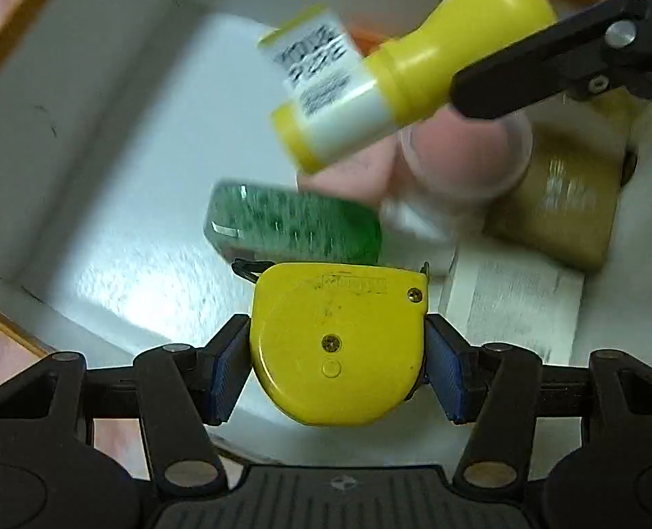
The picture puts the surface at (240, 133) at a depth of 27.6 centimeters.
The picture puts the surface at (570, 289) at a depth of 22.8 centimeters.
The picture puts the surface at (59, 363) at a depth of 9.1 centimeters.
